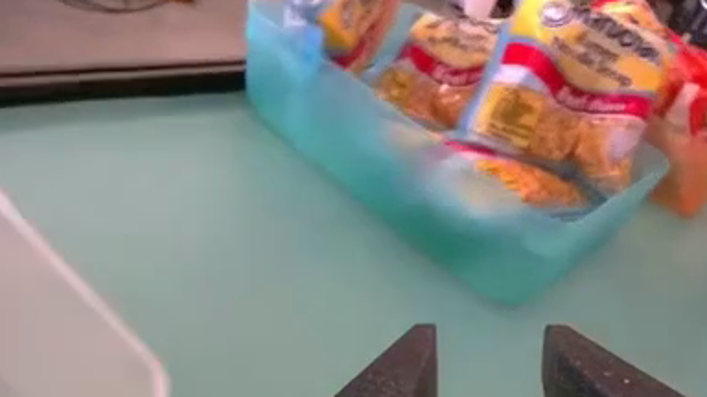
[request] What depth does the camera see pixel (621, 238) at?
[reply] 16.6in
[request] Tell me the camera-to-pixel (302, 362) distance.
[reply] 10.3in
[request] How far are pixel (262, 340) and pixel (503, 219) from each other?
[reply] 5.3in
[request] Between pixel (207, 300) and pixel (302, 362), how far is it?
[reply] 2.1in
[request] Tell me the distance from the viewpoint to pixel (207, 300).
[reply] 11.0in
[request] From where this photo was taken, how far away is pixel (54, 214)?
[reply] 11.8in
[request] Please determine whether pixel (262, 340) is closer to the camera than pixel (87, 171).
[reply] yes
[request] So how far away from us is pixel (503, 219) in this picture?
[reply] 12.0in
